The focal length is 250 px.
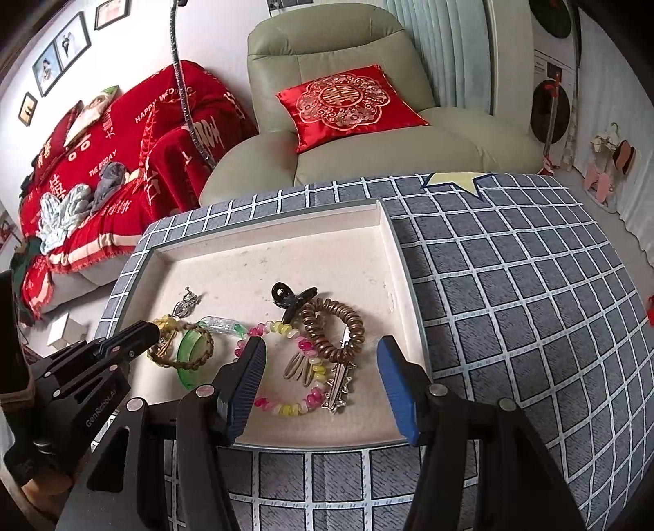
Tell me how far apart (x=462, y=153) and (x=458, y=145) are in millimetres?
42

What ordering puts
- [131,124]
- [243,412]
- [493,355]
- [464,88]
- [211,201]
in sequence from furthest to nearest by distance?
[131,124] > [464,88] > [211,201] > [493,355] > [243,412]

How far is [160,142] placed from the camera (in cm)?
61.2

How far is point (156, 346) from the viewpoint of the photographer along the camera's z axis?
20.4 cm

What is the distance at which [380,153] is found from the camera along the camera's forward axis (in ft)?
1.793

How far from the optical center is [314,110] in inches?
26.17

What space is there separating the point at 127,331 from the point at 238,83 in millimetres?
1531

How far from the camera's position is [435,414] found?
6.3 centimetres

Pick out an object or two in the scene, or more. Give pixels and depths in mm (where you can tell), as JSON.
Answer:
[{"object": "bead bracelet", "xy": [292, 368]}, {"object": "silver hair clip", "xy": [339, 388], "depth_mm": 161}, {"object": "grey grid tablecloth", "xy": [511, 286], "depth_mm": 184}, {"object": "tray", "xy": [393, 245], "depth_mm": 208}]

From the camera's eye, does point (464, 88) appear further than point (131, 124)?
No

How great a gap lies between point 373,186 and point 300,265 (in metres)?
0.157

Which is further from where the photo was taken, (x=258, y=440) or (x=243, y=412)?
(x=258, y=440)

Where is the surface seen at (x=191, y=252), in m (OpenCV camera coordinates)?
(-0.162, -0.034, 0.285)

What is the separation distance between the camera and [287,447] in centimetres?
14.6

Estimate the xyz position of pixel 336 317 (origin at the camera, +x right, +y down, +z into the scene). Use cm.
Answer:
(1.3, 3.1, 20.2)

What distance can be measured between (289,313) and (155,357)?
5.55 inches

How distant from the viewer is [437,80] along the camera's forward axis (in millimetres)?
770

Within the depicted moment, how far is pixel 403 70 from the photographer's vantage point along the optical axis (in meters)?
0.745
